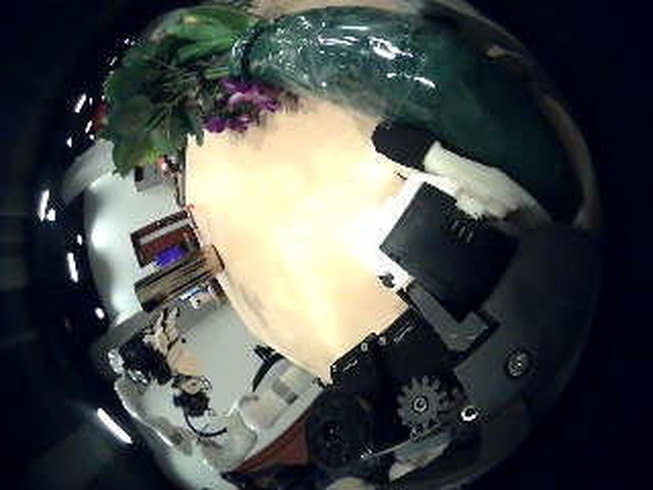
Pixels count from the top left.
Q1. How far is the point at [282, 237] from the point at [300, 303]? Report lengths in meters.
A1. Around 0.088 metres

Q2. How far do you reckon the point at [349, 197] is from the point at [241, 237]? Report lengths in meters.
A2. Around 0.204 metres

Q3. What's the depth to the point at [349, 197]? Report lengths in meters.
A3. Around 0.100 metres

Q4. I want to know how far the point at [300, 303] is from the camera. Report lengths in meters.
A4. Around 0.190 metres

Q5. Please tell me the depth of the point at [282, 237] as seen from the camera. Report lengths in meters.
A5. Around 0.162 metres

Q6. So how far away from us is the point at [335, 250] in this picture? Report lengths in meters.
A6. Around 0.123 metres

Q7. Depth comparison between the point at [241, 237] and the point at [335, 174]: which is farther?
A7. The point at [241, 237]

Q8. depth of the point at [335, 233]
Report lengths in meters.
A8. Around 0.118 metres

